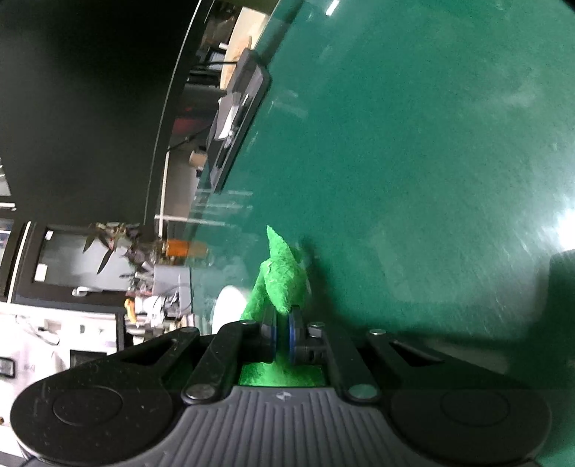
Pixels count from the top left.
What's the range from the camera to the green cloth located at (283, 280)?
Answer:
14.5 cm
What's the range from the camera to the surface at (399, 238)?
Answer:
14.0 cm
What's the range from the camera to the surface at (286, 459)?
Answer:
3.5 cm
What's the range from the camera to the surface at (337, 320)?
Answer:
17.5 cm
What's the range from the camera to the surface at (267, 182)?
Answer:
29.0 cm
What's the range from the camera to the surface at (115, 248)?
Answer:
68.1 cm
